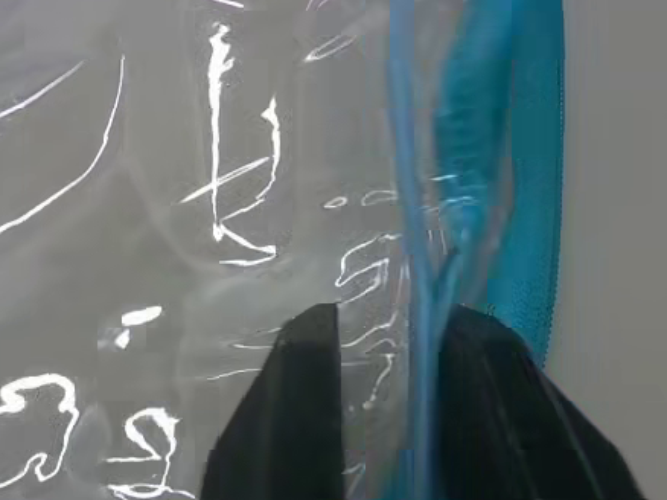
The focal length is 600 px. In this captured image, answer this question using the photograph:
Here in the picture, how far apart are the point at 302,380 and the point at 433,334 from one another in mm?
22

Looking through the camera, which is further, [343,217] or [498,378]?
[343,217]

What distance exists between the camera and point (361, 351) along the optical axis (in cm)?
10.1

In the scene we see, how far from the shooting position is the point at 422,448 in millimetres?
79

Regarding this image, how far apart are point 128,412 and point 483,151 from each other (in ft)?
0.258

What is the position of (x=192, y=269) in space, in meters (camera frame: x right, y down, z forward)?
(-0.028, 0.004, 0.118)

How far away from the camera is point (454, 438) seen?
0.074 m

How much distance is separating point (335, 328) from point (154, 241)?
58 mm

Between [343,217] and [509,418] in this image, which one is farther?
[343,217]

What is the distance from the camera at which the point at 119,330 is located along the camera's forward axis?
0.376 ft

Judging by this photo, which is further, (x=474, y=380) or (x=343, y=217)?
(x=343, y=217)

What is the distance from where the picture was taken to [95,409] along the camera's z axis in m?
0.107

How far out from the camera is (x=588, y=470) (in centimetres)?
6.2

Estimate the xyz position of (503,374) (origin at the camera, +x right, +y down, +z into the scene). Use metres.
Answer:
(0.020, 0.015, 0.070)

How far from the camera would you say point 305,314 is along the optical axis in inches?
3.18

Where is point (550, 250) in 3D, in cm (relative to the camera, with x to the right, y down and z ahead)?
(3.8, 0.0, 10.7)

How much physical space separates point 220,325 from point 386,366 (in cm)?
3.4

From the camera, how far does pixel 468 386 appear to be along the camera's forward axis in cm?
7.2

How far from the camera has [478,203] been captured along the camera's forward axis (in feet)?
0.341
